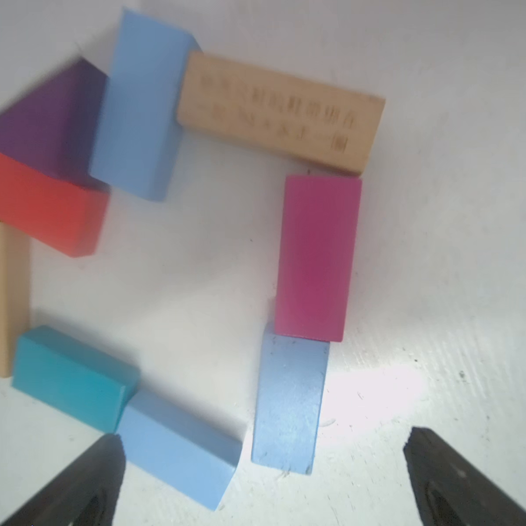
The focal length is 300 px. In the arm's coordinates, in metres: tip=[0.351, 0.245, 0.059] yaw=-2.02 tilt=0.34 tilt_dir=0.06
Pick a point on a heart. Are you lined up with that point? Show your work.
Heart: at (315, 259)
Spot straight below the gripper: (254, 380)
Gap right in the image ≈ 0.022 m
Gap up in the image ≈ 0.052 m
Image right, in the arm's axes = (cos(yaw), sin(yaw)) = (cos(-2.02), sin(-2.02)) = (-0.434, -0.901)
Image up, in the arm's axes = (-sin(yaw), cos(yaw)) = (0.901, -0.434)
Move = gap right * image right + gap up * image up = 0.022 * (-0.434, -0.901) + 0.052 * (0.901, -0.434) = (0.037, -0.042) m
Target = tip + move = (0.351, 0.245) + (0.037, -0.042) = (0.388, 0.203) m
Distance to move = sqrt(0.037^2 + (-0.042)^2) = 0.056 m
Lined up (within 0.02 m)? 0.056 >= 0.02, so no
